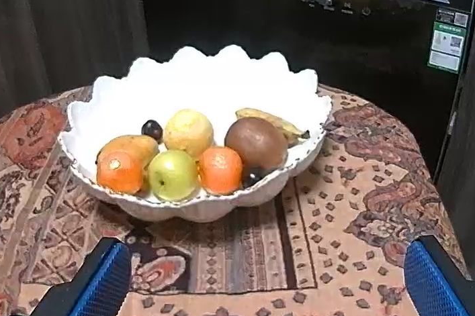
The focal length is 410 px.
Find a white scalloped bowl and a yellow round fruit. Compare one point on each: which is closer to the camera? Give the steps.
White scalloped bowl: at (218, 85), depth ≈ 52.4 cm
Yellow round fruit: at (187, 130), depth ≈ 41.2 cm
Compare the depths: 41.2 < 52.4
Answer: yellow round fruit
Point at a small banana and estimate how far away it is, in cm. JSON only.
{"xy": [292, 133], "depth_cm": 43.0}
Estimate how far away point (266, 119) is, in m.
0.45
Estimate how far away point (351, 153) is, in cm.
45.5
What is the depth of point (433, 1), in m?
0.48
